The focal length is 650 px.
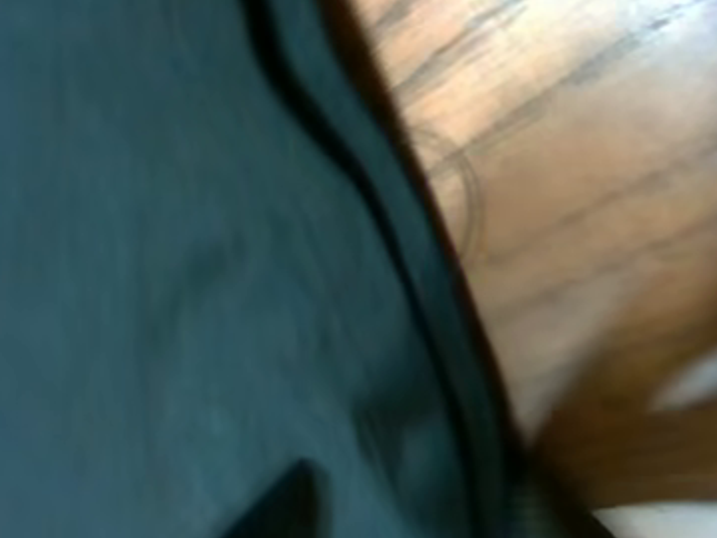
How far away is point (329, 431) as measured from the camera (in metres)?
0.10

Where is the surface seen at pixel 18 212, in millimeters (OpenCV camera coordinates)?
(-62, -11, 124)

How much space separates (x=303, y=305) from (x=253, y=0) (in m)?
0.04

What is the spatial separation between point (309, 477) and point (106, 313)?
5.7 centimetres

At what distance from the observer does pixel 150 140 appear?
9.5cm

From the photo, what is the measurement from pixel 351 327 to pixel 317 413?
18 millimetres

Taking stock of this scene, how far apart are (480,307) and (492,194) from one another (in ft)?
0.05

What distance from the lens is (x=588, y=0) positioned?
0.06 metres

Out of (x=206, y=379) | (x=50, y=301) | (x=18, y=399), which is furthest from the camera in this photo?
(x=18, y=399)

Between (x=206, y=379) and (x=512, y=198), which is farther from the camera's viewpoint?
(x=206, y=379)

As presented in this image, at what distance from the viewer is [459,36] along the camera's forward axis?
0.215ft

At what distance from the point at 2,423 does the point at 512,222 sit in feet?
0.51

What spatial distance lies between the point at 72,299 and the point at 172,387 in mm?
27

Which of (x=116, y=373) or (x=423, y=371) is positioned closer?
(x=423, y=371)

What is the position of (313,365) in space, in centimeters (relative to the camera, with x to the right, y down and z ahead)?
(-0.6, 1.4, 9.7)

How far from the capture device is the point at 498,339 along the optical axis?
83 millimetres

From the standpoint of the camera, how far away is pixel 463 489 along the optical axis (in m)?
0.09

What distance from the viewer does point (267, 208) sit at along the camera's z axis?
0.09 m

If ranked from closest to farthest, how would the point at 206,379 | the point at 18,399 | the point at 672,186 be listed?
the point at 672,186 → the point at 206,379 → the point at 18,399

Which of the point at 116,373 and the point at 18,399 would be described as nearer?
the point at 116,373

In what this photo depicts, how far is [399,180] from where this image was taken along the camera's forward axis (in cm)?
7.6

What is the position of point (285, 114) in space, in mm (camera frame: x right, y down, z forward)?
(-9, -19, 80)

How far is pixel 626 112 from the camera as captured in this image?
6.1 cm
